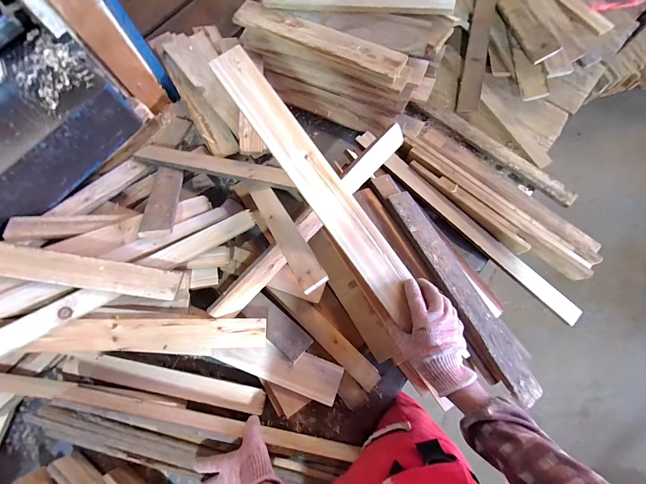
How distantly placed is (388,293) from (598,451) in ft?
4.77

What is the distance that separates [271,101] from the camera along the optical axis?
0.52 meters

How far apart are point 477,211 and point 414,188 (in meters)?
0.16

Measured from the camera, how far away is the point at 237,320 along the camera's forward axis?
594 millimetres

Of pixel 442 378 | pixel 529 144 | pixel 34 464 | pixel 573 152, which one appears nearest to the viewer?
pixel 442 378

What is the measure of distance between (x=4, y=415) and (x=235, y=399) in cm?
48.5

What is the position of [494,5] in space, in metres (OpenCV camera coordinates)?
(0.472, -0.651, 0.783)

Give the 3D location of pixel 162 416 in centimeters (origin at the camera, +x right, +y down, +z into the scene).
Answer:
(-31.5, 34.2, 55.9)

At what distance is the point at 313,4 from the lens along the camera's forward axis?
77.6 centimetres

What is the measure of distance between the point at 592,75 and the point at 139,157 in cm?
129.9

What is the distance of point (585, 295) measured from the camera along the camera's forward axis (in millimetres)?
1248

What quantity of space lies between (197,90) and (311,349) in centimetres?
76.6

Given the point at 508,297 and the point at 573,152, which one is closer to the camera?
the point at 508,297

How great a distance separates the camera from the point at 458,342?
17.72 inches

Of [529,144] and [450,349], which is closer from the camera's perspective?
[450,349]

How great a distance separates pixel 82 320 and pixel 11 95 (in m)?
0.48

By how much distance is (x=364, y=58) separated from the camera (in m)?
0.72

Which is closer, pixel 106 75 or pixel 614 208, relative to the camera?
pixel 106 75

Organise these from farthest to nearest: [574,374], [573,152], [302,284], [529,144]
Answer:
[573,152]
[574,374]
[529,144]
[302,284]

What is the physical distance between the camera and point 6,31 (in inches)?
22.48

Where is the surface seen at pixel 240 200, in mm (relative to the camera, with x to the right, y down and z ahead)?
(-222, -111, 769)

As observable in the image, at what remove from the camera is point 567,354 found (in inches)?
49.57

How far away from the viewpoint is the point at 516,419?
14.81 inches
